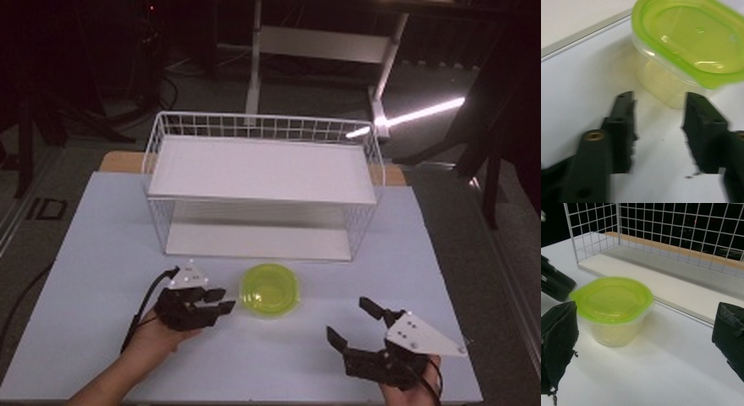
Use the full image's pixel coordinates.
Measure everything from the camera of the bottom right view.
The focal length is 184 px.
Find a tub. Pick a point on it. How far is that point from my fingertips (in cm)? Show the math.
Where the fingertips would meet: pixel (641, 318), depth ≈ 11.2 cm
Tub: pixel (613, 308), depth ≈ 23.7 cm
Forward = object depth - fingertip depth = 23.7 - 11.2 = 12.5 cm
Right of the fingertips ≈ -2.6 cm
Down from the fingertips ≈ -0.4 cm
Straight-line distance = √(forward² + right² + down²) = √(12.5² + (-2.6)² + (-0.4)²) = 12.8 cm
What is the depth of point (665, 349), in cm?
25.1
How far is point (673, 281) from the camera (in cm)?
36.4
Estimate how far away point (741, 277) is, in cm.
37.6
